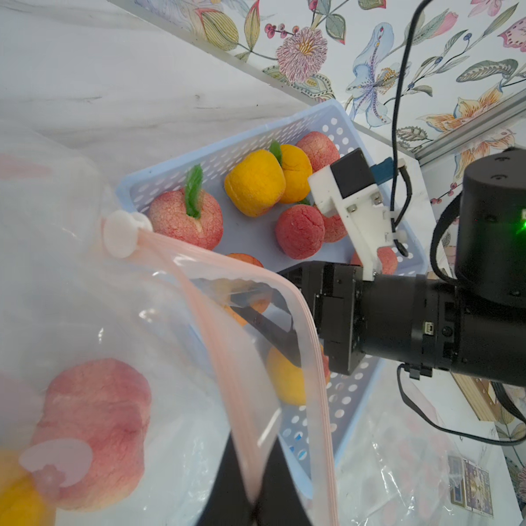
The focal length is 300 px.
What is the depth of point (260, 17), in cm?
40.6
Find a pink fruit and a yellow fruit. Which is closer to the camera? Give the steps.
Pink fruit: at (298, 231), depth ≈ 32.6 cm
Yellow fruit: at (254, 181), depth ≈ 29.4 cm
Comparison: 29.4 < 32.6
Answer: yellow fruit
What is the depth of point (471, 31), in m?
0.488
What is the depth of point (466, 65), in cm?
54.8
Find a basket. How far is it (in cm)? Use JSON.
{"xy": [249, 234], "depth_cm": 34.0}
